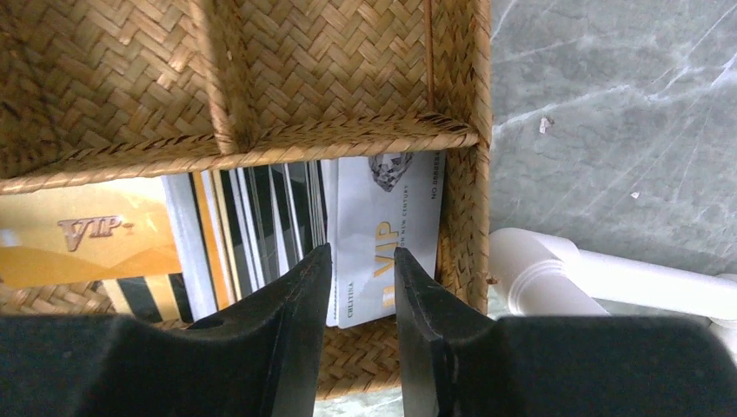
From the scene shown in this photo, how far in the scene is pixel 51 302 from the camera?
7.40 inches

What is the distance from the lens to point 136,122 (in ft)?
0.544

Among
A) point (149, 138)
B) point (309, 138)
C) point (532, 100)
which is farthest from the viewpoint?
point (532, 100)

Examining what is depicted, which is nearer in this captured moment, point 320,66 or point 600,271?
point 320,66

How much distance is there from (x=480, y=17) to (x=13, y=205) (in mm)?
212

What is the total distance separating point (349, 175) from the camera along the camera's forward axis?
154 mm

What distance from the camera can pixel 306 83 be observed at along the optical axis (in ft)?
0.561

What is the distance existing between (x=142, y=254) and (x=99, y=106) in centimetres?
6.9

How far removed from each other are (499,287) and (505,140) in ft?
0.247

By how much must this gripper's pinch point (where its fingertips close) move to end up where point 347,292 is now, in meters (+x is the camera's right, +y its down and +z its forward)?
(-0.007, 0.020, 0.023)

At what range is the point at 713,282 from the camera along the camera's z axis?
0.226m

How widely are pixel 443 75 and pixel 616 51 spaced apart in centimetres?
9.6

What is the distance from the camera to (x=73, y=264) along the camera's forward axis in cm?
17.9

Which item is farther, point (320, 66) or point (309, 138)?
point (320, 66)

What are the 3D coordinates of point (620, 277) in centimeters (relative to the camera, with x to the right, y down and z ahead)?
(13.6, 3.9, 20.7)

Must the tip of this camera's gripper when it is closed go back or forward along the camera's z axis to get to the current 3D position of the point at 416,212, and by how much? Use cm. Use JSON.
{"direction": "forward", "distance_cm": 2.6}

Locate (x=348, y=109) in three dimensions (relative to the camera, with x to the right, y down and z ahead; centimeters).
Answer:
(-1.3, -4.6, 17.7)

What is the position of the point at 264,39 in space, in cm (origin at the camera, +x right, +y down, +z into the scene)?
(-4.8, -7.2, 16.2)

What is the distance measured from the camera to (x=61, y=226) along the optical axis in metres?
0.174

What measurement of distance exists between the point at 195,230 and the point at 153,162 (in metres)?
0.055

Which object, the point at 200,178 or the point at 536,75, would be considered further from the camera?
the point at 536,75

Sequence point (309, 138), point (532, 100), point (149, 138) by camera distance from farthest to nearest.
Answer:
point (532, 100) > point (149, 138) > point (309, 138)

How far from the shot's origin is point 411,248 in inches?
7.15

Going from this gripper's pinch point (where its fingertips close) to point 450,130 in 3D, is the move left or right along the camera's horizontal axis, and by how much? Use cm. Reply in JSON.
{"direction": "right", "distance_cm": 3.4}

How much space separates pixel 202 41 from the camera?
0.353 feet

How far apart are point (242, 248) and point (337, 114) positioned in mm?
76

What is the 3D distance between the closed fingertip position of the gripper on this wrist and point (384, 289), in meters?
0.038
